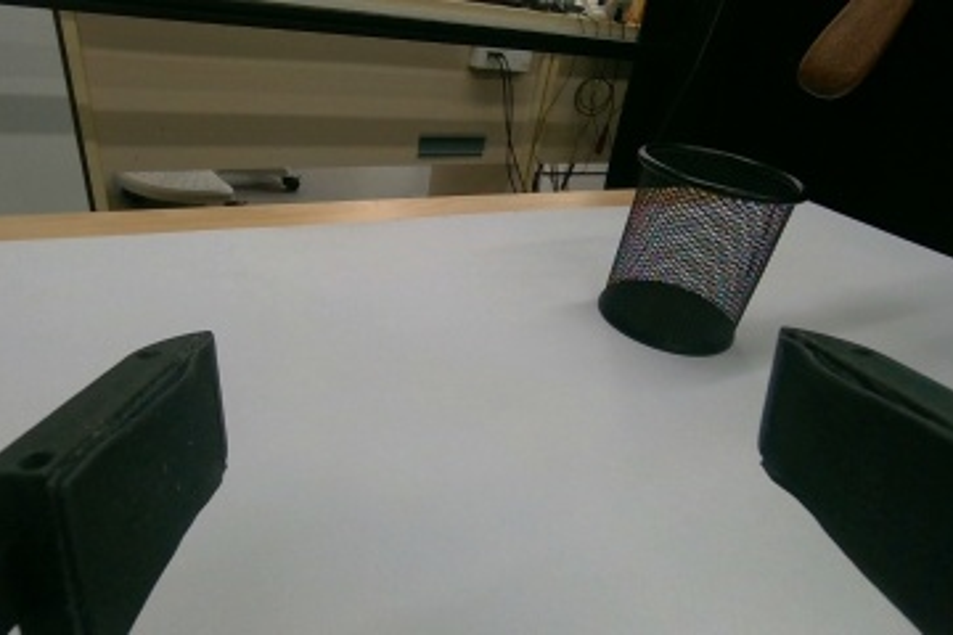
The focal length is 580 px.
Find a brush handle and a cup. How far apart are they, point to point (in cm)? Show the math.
Brush handle: at (851, 46), depth ≈ 28.4 cm
Cup: at (718, 199), depth ≈ 28.5 cm
Offset across the image ≈ 10.1 cm
Depth offset = 28.5 − 28.4 = 0.1 cm
Straight-line distance = √(offset across the image² + depth offset²) = √(10.1² + 0.1²) = 10.1 cm
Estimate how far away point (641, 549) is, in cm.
20.6
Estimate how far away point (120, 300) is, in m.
0.302
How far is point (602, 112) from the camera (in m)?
1.722
